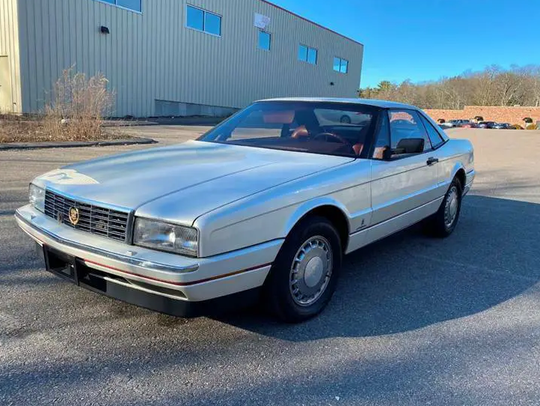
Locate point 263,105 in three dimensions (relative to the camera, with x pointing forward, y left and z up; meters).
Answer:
(4.65, 0.06, 0.98)

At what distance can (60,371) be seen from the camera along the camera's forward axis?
2.42m

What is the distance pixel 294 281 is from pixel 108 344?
117 centimetres

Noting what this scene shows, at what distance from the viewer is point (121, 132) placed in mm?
13828

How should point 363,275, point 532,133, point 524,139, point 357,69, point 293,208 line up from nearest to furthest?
point 293,208 → point 363,275 → point 524,139 → point 532,133 → point 357,69

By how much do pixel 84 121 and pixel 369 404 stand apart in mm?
11276

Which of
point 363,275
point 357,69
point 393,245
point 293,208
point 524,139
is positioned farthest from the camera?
point 357,69

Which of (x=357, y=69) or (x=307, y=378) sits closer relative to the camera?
(x=307, y=378)

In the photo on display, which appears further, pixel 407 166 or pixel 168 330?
pixel 407 166

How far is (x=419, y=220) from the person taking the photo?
4539mm

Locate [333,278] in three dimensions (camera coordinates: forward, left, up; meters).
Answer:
(3.24, -0.44, -0.53)

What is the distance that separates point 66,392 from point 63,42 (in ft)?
61.1

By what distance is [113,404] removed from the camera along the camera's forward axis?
7.16ft

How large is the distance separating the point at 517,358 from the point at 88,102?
1152cm

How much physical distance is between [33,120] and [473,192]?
12.3m

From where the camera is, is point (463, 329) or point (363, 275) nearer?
point (463, 329)

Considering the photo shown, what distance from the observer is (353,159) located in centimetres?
354

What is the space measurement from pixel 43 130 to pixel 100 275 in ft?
34.7

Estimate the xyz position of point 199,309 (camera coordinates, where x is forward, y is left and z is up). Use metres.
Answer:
(2.49, 0.38, -0.57)

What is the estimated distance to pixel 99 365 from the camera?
8.18 feet

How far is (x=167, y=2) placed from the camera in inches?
867

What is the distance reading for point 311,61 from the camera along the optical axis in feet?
112

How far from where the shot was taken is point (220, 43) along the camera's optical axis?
84.7 feet
